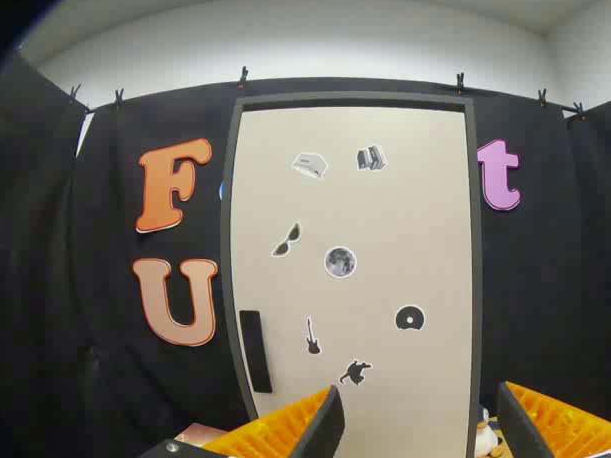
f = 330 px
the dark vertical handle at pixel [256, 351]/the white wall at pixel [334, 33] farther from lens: The white wall
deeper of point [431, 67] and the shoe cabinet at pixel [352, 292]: Point [431, 67]
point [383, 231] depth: 44.1 centimeters
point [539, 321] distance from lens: 89.0 centimeters
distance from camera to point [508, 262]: 93.3 centimeters
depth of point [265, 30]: 154.5 centimeters
